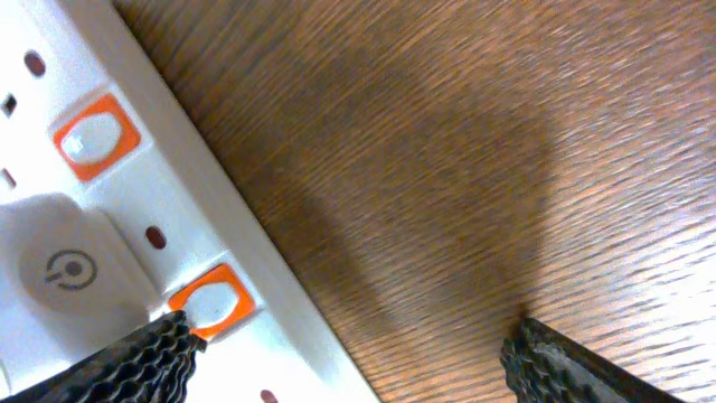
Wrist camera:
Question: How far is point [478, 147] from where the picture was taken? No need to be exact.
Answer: Roughly 0.09 m.

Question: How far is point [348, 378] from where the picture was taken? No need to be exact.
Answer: Roughly 0.11 m.

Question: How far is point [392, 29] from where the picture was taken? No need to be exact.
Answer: Roughly 0.09 m.

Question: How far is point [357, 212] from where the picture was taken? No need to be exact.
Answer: Roughly 0.10 m.

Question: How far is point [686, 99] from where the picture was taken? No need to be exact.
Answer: Roughly 0.07 m.

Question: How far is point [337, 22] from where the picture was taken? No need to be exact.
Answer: Roughly 0.09 m.

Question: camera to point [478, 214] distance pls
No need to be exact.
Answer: Point [478, 214] sits about 0.09 m away.

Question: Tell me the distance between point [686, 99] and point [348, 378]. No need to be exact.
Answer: About 0.11 m.

